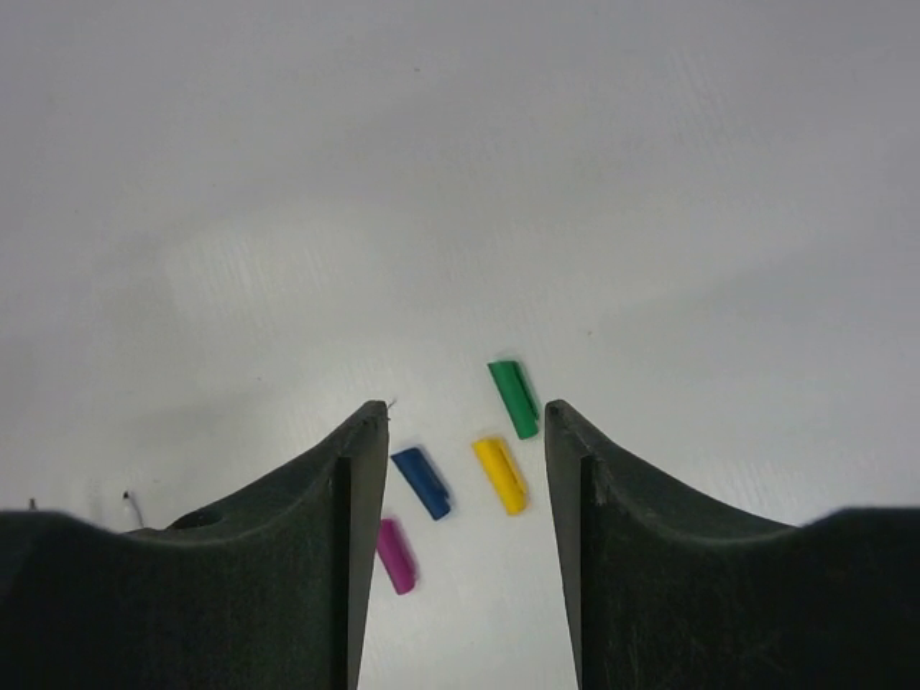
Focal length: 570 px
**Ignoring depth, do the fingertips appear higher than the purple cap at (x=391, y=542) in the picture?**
Yes

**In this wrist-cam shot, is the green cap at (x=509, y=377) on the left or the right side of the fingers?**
Right

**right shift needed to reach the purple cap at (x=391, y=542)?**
No

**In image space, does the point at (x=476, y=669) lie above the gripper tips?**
No

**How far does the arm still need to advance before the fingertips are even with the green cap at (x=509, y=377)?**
8.6 centimeters

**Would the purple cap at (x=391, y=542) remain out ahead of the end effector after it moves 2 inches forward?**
No

